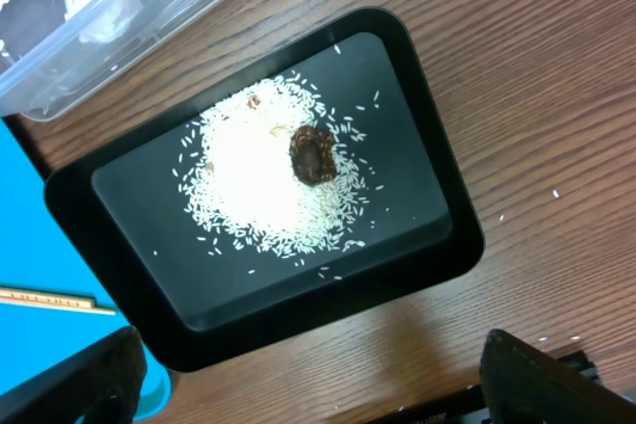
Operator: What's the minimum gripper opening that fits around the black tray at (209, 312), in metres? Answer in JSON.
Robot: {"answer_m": 0.198}
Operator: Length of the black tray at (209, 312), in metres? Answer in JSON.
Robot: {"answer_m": 0.280}
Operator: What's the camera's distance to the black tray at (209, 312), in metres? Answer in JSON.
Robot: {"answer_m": 0.344}
